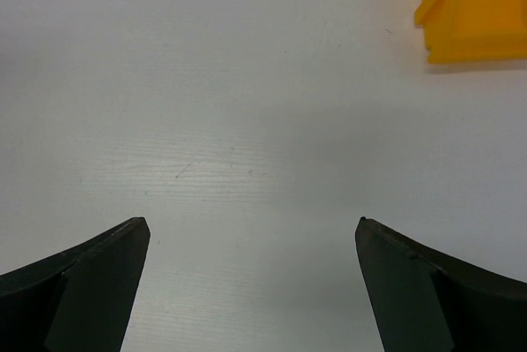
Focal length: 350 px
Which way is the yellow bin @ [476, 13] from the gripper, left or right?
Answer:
right
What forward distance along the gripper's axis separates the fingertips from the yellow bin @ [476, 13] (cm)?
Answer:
28 centimetres
